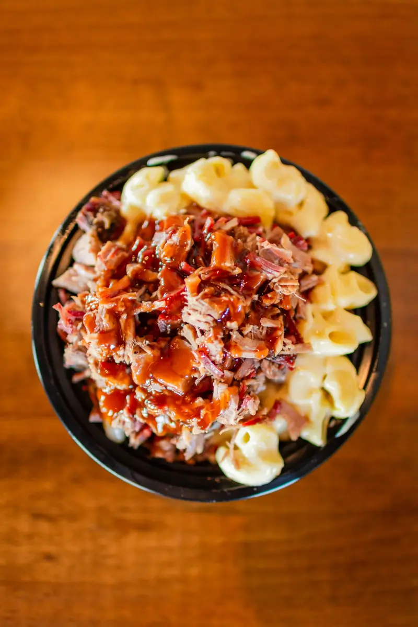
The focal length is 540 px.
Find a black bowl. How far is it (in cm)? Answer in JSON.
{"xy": [180, 472], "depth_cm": 23.0}
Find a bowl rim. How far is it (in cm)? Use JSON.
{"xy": [106, 454], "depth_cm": 22.6}
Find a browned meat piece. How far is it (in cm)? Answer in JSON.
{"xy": [102, 217], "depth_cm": 22.7}
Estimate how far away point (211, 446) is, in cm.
23.1
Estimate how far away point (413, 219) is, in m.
0.277
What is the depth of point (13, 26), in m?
0.285
